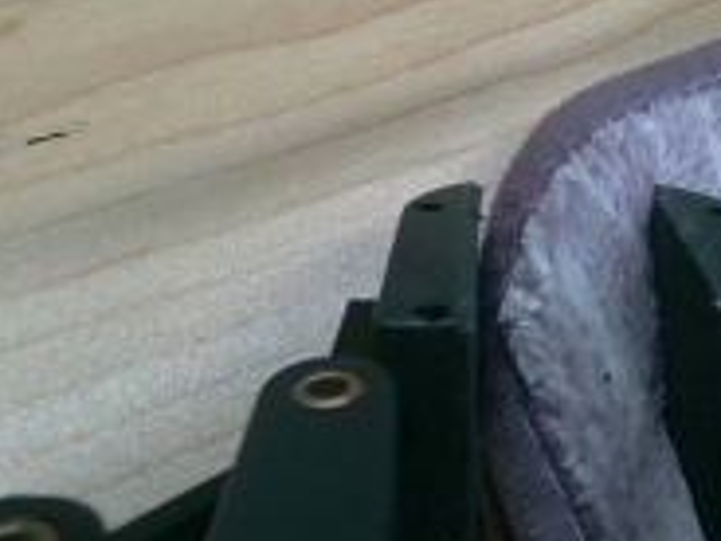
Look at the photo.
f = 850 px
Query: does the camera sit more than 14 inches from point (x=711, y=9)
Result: No
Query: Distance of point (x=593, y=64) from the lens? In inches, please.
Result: The depth is 5.4 inches.
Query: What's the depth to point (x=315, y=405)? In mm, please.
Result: 68 millimeters.
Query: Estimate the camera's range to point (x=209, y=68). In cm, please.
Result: It's 13.0 centimeters away.
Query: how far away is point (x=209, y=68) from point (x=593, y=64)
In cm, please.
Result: About 6.2 centimeters.
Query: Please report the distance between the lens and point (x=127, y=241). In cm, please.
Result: The camera is 11.5 centimeters from point (x=127, y=241).
